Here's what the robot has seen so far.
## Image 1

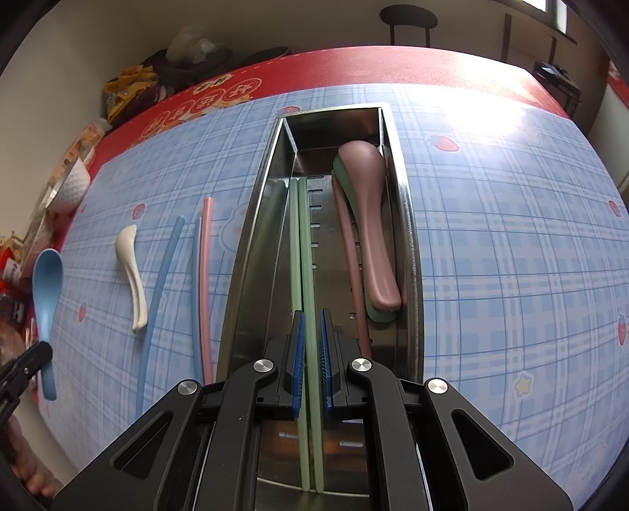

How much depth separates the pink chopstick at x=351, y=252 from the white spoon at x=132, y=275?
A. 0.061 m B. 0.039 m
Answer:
B. 0.039 m
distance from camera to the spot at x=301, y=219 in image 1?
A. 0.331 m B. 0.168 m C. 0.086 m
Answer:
B. 0.168 m
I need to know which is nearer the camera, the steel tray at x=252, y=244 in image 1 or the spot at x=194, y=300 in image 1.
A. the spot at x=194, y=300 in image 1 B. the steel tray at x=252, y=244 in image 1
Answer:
B. the steel tray at x=252, y=244 in image 1
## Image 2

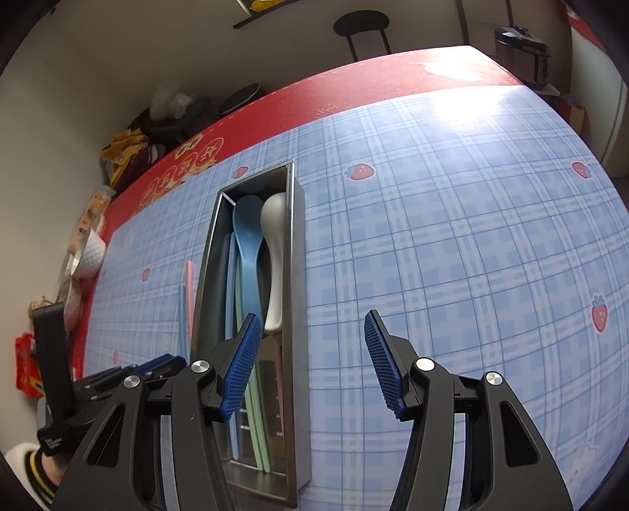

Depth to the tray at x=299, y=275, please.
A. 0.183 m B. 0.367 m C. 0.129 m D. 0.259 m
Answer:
A. 0.183 m
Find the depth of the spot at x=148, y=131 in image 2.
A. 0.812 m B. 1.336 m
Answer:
A. 0.812 m
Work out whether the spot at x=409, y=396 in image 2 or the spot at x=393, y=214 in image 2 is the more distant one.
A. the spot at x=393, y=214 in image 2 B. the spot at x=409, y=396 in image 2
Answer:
A. the spot at x=393, y=214 in image 2
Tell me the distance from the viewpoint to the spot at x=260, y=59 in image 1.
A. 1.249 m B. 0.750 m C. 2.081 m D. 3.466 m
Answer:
B. 0.750 m
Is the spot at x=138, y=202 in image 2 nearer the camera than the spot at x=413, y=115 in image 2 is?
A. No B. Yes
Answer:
A. No
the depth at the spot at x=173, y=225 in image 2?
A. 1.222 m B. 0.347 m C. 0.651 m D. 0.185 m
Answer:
B. 0.347 m
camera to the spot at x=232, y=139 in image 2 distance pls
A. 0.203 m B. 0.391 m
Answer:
B. 0.391 m
